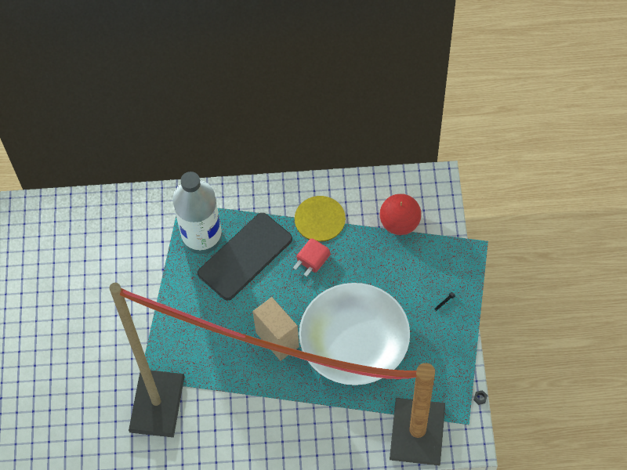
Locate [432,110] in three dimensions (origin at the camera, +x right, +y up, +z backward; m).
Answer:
(0.229, 0.240, -2.598)

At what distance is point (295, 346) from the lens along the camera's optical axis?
7.116ft

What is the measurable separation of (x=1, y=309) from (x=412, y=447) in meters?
0.71

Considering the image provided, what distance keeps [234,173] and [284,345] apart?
0.71 metres

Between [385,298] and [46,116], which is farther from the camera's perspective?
[46,116]

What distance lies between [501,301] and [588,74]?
2.115ft

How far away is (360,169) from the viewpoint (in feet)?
7.65

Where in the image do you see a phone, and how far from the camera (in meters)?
[244, 256], 2.250 meters

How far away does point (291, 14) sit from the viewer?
229.7 centimetres

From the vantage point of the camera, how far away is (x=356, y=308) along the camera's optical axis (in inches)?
86.73

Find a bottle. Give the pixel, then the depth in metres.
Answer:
[197, 214], 2.143 metres

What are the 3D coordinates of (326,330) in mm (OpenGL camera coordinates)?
(21, -155, -2190)

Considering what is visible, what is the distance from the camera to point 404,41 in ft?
7.84

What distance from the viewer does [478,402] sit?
83.53 inches

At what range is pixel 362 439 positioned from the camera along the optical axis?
210.8cm

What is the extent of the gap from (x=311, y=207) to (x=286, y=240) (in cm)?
7.7

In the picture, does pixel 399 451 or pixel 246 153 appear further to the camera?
pixel 246 153

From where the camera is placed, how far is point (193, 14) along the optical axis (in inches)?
89.74

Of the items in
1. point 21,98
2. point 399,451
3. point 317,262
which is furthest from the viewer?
point 21,98
